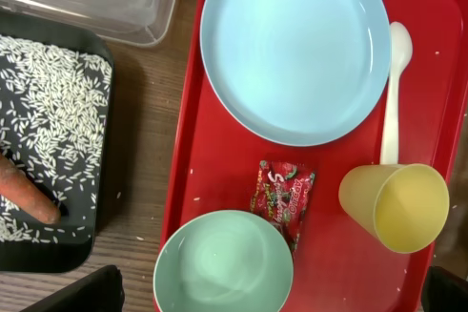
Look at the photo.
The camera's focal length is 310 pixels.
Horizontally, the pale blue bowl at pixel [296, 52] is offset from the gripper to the right.
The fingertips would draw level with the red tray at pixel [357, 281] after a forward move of 0.193 meters.
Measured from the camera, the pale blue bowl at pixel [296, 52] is 0.301 meters away.
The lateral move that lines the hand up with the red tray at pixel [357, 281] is 0.096 meters right.
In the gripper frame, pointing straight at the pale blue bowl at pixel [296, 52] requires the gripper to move up.
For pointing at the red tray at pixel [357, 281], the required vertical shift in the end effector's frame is down.
